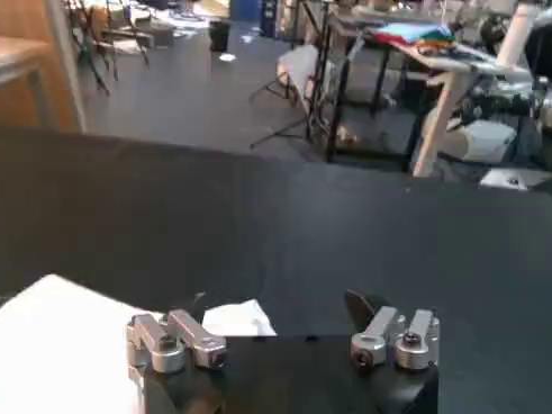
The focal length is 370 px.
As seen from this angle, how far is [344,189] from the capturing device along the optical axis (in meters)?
0.499

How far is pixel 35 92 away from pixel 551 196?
129.7 cm

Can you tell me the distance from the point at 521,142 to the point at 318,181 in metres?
2.749

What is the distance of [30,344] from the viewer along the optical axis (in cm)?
25.8

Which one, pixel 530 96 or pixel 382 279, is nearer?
pixel 382 279

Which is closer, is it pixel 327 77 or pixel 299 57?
pixel 327 77

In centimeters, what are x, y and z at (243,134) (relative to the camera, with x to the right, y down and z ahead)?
(-25.0, -54.3, 275.4)

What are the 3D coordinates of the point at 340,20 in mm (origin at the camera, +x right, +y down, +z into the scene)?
(380, -1113, 2215)

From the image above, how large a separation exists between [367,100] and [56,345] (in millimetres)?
3485

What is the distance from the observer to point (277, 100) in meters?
3.490

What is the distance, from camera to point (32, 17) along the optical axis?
1.236 meters

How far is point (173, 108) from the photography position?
3.049 metres

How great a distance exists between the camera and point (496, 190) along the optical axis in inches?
21.39

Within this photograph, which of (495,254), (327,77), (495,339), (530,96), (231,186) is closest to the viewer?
(495,339)

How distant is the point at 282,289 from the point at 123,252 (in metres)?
0.160

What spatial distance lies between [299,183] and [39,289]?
325 millimetres

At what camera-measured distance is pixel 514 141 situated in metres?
2.610

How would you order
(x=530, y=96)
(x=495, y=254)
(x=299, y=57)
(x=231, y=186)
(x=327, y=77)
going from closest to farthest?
(x=495, y=254) < (x=231, y=186) < (x=530, y=96) < (x=327, y=77) < (x=299, y=57)

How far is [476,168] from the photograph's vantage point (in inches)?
101.88

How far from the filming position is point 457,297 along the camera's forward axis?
349 millimetres

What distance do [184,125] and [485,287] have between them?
267.9 cm

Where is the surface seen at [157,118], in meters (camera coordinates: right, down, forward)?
(-0.935, -0.694, 2.853)

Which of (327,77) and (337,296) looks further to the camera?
(327,77)
